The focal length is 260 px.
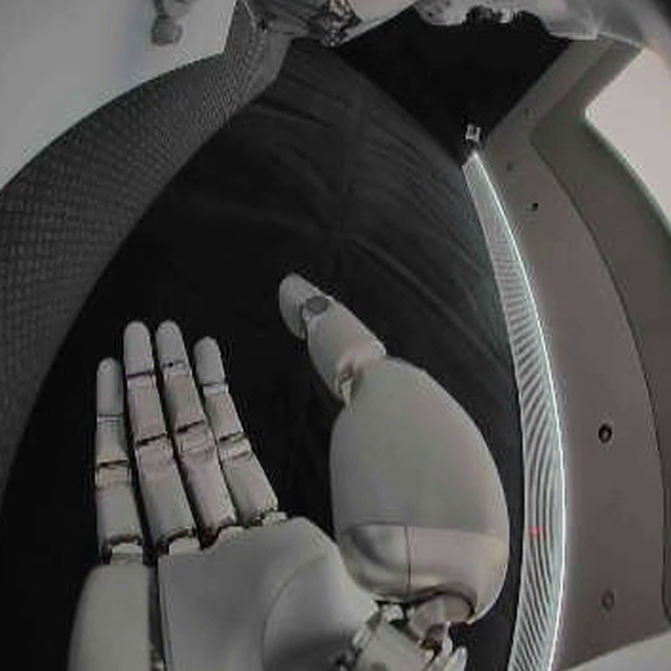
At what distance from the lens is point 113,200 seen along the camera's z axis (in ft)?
0.57

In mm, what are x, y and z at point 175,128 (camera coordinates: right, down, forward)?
(-179, -207, 233)

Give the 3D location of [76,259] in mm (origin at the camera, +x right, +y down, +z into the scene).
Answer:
(-223, -64, 148)

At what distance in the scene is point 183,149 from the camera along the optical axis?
0.916 feet

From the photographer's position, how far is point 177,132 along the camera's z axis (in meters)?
0.24

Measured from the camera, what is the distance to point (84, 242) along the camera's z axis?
5.96 inches

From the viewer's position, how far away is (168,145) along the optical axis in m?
0.23

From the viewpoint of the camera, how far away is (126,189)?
0.622ft

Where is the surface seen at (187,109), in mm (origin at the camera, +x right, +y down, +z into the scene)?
(-168, -230, 236)

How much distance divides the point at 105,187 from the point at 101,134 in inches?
1.79

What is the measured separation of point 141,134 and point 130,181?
43 millimetres

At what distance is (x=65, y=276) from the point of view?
0.14 meters

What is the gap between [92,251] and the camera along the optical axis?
0.551ft

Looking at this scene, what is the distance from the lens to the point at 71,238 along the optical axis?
0.13 m
